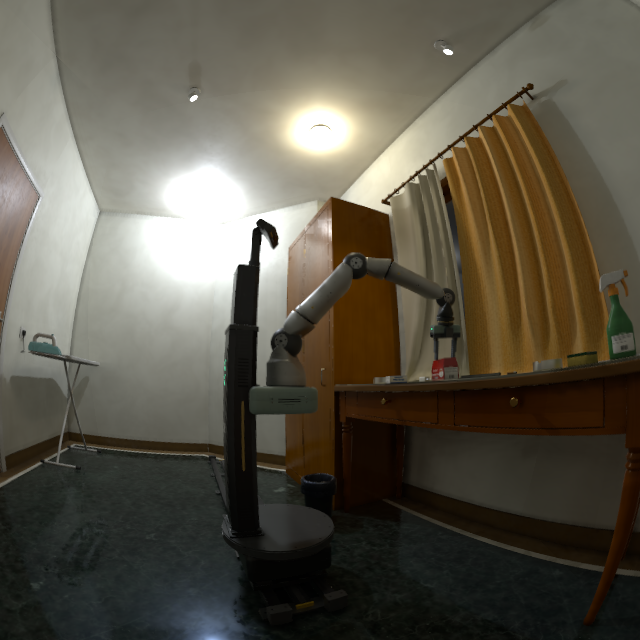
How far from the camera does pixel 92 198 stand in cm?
243.5

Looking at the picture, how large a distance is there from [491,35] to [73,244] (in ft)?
12.840

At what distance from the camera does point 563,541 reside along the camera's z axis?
0.675 metres

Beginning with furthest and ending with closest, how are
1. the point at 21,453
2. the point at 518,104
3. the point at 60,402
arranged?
the point at 60,402
the point at 21,453
the point at 518,104

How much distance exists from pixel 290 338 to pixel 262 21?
1.811m

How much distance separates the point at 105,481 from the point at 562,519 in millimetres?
2638

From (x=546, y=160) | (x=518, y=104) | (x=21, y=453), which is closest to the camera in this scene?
(x=546, y=160)

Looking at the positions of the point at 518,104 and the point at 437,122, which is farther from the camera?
the point at 437,122

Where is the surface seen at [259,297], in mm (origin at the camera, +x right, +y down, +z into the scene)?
(-625, -232, 2998)

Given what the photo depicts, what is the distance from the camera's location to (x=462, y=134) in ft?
4.734

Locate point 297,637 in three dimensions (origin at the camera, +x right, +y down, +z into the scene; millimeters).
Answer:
(-64, 906, 487)

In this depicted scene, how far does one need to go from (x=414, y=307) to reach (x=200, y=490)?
1.870 meters

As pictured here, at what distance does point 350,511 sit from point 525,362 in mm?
1257

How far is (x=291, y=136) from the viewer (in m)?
2.087

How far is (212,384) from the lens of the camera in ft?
9.815

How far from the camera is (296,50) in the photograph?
1.293 m

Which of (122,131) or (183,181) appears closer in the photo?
(122,131)

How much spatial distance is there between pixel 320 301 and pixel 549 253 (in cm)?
97.2

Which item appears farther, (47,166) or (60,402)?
(60,402)

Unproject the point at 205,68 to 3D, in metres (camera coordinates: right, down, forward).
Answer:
(-0.758, -1.666, 1.347)

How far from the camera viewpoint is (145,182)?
2.442 m

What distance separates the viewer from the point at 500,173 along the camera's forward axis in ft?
3.708

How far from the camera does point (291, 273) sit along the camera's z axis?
8.436ft
